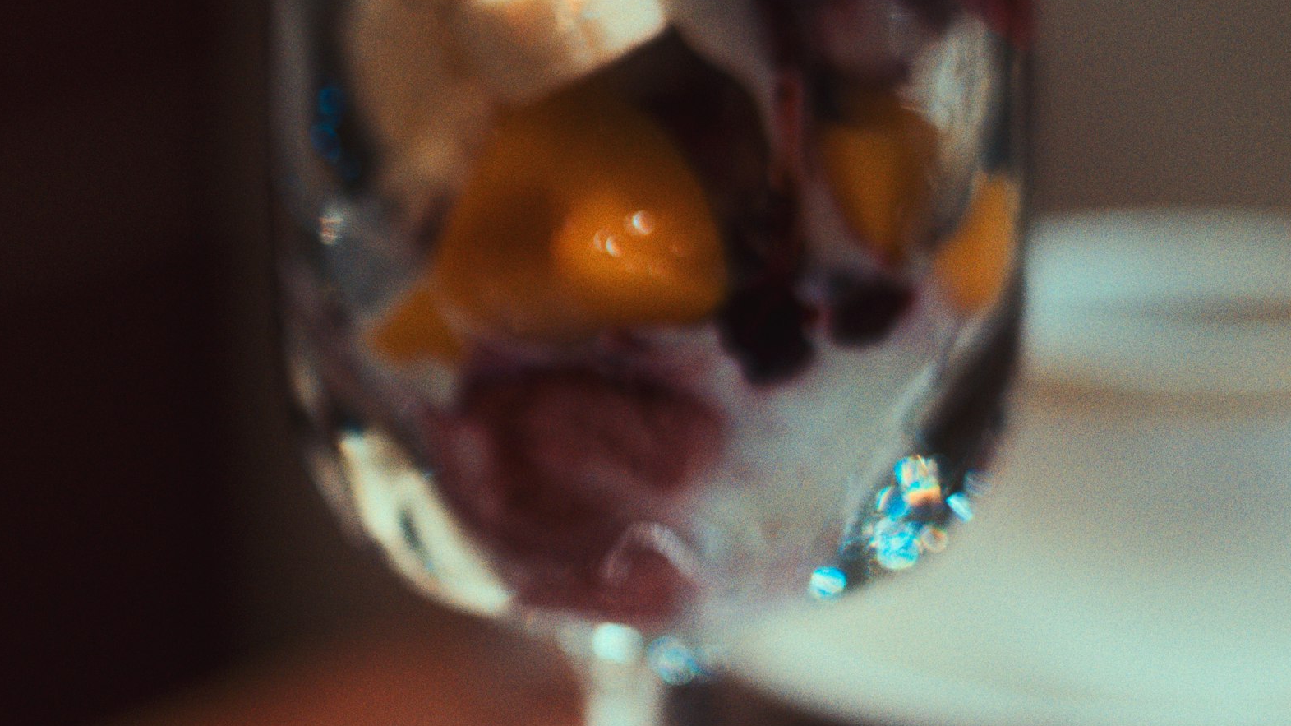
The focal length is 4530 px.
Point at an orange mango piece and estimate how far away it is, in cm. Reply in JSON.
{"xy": [579, 226], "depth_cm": 49.0}
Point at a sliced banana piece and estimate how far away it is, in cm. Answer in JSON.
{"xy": [554, 27], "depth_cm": 48.4}
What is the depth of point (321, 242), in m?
0.520
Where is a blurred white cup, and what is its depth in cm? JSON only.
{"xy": [1204, 450], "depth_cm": 62.5}
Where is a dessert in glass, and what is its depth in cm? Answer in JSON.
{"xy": [652, 195], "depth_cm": 48.9}
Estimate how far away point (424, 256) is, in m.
0.505
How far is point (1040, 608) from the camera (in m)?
0.641
